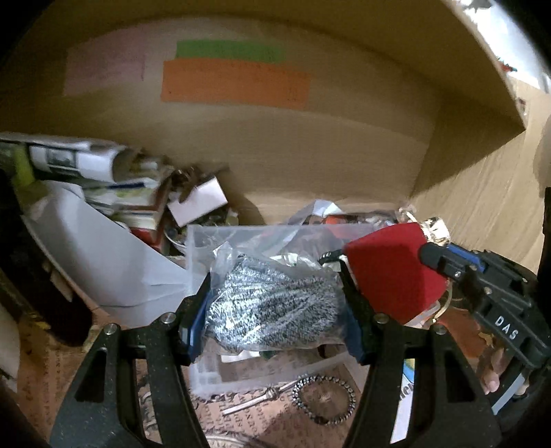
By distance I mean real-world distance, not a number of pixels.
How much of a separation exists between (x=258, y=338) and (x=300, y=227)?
0.17m

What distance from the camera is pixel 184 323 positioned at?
0.07 meters

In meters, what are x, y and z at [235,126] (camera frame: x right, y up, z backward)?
(-0.056, 0.137, -0.274)

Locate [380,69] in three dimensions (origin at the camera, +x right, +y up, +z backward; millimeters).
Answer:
(176, 257, -250)

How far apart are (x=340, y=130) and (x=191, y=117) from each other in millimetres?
232

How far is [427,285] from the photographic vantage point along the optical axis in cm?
12.1

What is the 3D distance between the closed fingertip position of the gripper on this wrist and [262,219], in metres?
0.26

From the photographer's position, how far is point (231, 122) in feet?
0.88

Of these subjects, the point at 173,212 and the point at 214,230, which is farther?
the point at 173,212

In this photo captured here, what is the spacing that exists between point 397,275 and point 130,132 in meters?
0.35

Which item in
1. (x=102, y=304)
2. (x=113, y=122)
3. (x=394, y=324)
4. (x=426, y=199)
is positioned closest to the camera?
(x=394, y=324)

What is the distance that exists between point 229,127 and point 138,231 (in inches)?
7.26

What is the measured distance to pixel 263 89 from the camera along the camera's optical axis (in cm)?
24.9

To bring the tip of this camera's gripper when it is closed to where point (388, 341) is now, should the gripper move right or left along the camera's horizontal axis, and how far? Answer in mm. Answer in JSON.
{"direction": "right", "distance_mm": 42}

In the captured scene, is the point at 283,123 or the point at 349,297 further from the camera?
the point at 283,123

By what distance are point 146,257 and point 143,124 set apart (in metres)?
0.18

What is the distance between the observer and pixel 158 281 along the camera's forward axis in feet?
0.73

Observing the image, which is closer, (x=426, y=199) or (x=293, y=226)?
(x=293, y=226)

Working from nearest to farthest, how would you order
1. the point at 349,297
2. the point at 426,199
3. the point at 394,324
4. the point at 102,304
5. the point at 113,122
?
the point at 394,324 → the point at 349,297 → the point at 102,304 → the point at 113,122 → the point at 426,199

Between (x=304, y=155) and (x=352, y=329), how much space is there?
0.29 meters

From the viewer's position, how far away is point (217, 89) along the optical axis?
9.23 inches

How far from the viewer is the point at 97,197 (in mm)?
156

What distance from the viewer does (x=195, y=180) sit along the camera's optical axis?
24.5 centimetres

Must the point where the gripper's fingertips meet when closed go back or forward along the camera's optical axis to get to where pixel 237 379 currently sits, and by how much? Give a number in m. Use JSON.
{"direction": "forward", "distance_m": 0.028}

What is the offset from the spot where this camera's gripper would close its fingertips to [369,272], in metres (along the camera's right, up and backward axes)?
(0.070, -0.001, -0.012)

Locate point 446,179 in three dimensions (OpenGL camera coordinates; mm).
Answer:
(361, 94, -332)

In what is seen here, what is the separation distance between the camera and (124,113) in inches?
8.26
